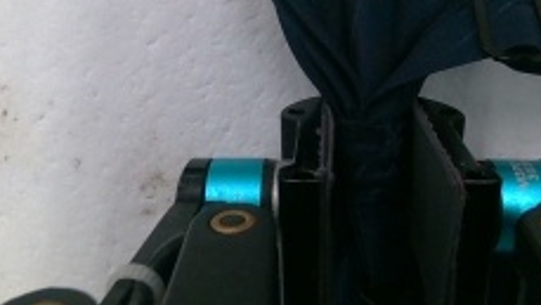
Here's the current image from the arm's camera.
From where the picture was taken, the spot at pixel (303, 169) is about three inches away.
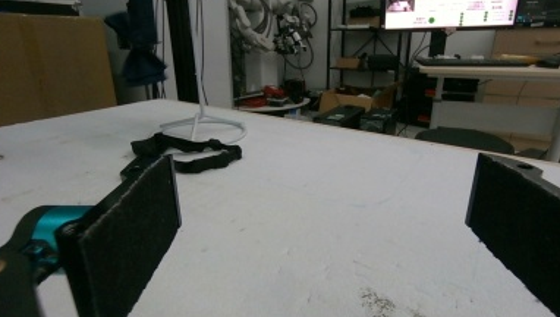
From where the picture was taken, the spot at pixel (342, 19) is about one hundred eighteen inches away.
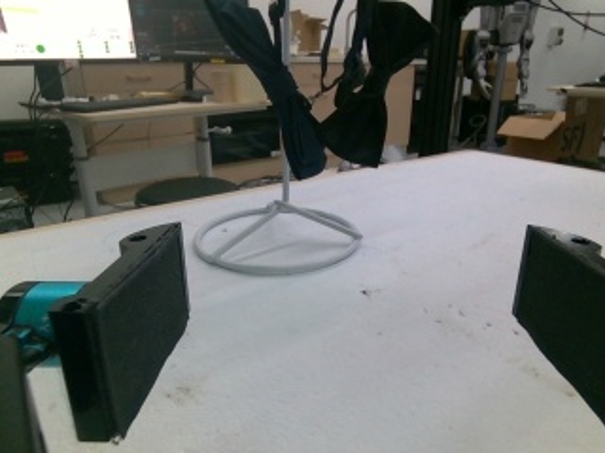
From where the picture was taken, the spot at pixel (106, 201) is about eighty-three inches away.
